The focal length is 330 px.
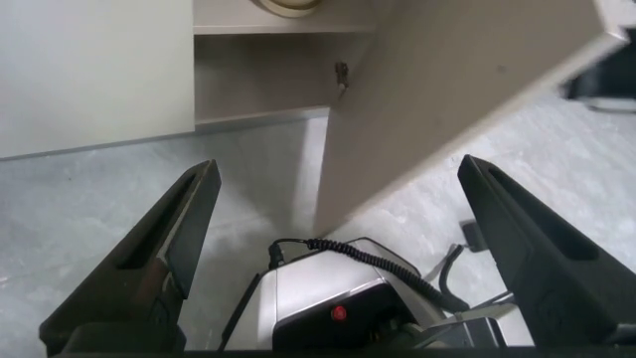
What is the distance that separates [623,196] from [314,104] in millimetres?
1457

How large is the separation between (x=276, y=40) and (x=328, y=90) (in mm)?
198

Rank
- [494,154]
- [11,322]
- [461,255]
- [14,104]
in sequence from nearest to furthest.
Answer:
1. [14,104]
2. [11,322]
3. [461,255]
4. [494,154]

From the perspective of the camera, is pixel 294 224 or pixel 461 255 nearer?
pixel 294 224

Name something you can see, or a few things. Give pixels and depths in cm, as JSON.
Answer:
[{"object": "hinge", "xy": [340, 73], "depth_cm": 79.6}]

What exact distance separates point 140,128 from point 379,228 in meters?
0.682

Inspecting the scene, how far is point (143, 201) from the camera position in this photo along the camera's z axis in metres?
0.783

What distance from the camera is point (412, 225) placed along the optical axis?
1005 mm

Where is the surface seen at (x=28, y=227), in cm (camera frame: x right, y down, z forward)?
(-63.1, 9.0, 69.1)

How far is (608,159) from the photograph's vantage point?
4.695ft

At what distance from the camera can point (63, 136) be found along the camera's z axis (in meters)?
0.627

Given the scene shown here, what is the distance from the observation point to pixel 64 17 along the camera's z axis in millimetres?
415

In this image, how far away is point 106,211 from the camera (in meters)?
0.751

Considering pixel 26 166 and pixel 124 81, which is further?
pixel 26 166

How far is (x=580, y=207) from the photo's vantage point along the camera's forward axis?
125.3cm

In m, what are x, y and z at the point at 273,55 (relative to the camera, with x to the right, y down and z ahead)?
(-0.114, -0.354, 0.863)

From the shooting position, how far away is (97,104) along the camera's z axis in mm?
584

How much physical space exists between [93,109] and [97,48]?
0.525 ft
